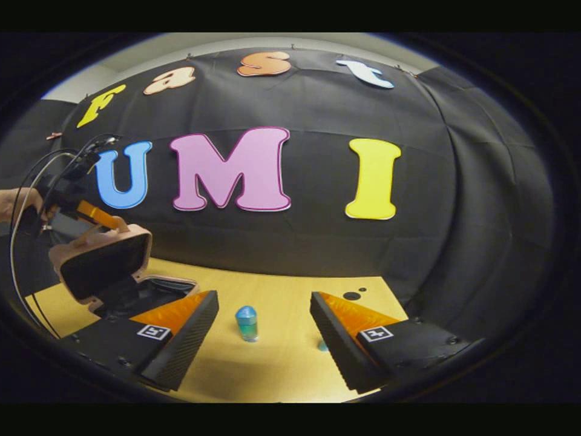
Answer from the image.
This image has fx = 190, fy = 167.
Depth estimate for the table near (275,357), please. 10 inches
Need depth of the blue-green skin care tube near (246,323) from the camera. 10 inches
How much distance separates the camera from the spot at (342,270)? 23 inches
The spot at (179,121) and the spot at (158,322): which one is nearer to the camera? the spot at (158,322)
The table near (275,357) is how far from the blue-green skin care tube near (246,323)? 5 inches
I want to know how far the spot at (135,223) is from the camera. 21 inches
